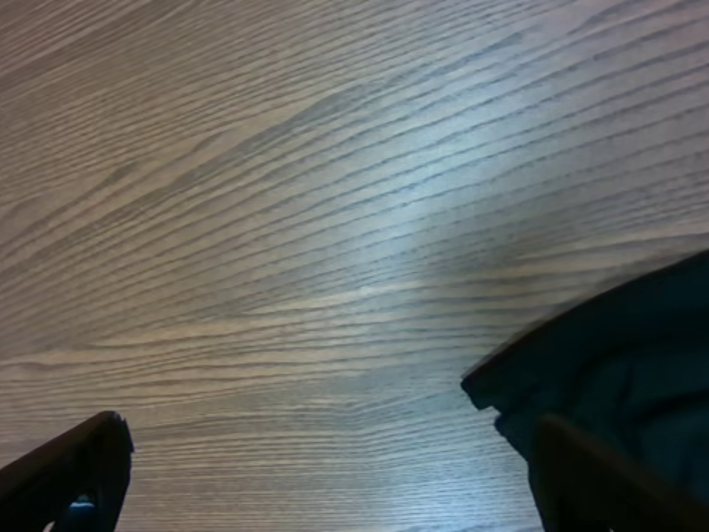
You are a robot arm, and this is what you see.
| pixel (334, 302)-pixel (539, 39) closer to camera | Pixel (539, 39). |
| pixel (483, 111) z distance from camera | 27.0 cm. |
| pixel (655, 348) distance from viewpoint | 25.6 cm. |
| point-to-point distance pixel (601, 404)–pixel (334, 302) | 16.2 cm. |
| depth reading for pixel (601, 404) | 26.9 cm. |
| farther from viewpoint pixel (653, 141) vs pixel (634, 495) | Pixel (653, 141). |
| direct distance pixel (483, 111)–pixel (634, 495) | 23.8 cm. |
